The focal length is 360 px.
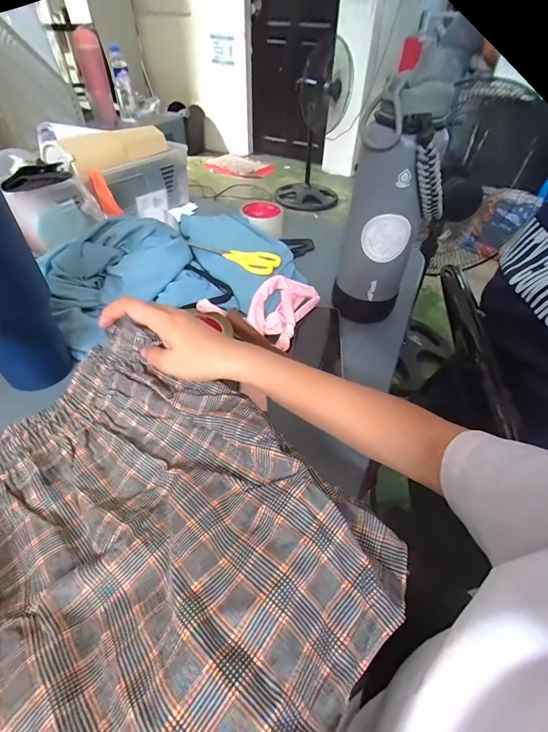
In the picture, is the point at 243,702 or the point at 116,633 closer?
the point at 243,702

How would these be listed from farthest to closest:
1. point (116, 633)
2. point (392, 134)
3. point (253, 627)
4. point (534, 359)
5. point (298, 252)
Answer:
point (298, 252) → point (534, 359) → point (392, 134) → point (116, 633) → point (253, 627)

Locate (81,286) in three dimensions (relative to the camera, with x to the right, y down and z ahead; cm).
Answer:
(-26.8, -11.0, 50.2)

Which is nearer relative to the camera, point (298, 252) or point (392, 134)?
point (392, 134)

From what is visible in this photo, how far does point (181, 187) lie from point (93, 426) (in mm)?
594

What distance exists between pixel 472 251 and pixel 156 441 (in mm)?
2142

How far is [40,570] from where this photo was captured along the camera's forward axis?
272mm

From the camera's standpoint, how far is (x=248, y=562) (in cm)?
23.5

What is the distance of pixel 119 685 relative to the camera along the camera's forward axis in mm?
203

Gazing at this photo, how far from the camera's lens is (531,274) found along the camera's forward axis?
0.433m

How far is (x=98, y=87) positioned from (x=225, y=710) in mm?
1585

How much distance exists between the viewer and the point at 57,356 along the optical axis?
42.4cm

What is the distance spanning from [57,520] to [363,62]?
9.215 feet

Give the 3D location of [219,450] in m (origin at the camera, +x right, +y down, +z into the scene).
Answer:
(-0.048, 0.074, 0.319)

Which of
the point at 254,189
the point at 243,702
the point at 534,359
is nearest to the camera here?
the point at 243,702

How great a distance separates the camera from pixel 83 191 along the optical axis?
56.2cm

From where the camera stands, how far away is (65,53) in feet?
3.556

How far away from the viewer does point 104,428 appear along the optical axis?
0.345 meters

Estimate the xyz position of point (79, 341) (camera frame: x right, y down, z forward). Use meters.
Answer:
(-0.250, -0.031, 0.464)

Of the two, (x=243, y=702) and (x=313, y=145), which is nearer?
(x=243, y=702)

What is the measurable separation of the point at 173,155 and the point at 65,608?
0.752 meters

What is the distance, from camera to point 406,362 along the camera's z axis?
1.405 m

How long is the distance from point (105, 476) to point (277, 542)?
7.00 inches
